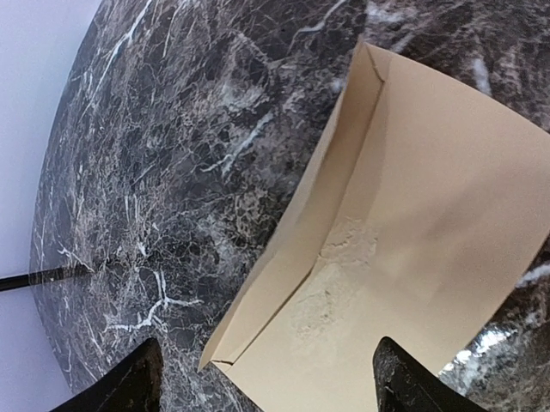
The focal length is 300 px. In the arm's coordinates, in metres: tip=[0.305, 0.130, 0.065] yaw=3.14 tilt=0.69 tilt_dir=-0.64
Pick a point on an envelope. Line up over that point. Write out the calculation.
Envelope: at (411, 227)
Where the gripper would land: (328, 306)
Offset right in the picture ≈ 0.037 m
Offset up in the picture ≈ 0.041 m
Picture right, in the arm's axes = (cos(yaw), sin(yaw)) = (cos(3.14), sin(3.14)) = (-1.000, 0.002)
Picture up, in the arm's axes = (-sin(yaw), cos(yaw)) = (-0.002, -1.000)
Move = offset right × picture right + offset up × picture up = 0.037 × (-1.000, 0.002) + 0.041 × (-0.002, -1.000) = (-0.037, -0.041) m
Goal = tip + move = (0.305, 0.130) + (-0.037, -0.041) = (0.268, 0.089) m
Length of the move = √((-0.037)² + (-0.041)²) = 0.055 m
Lined up before the move (within 0.02 m)? 0.055 ≥ 0.02, so no
